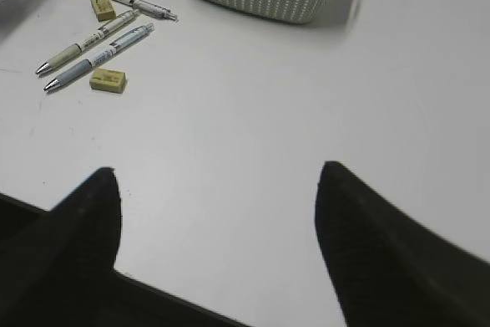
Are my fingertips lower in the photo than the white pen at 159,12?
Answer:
yes
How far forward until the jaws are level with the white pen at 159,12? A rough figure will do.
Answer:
409 mm
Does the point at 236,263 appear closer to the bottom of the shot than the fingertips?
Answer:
yes
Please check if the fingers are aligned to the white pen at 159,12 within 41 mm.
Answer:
no
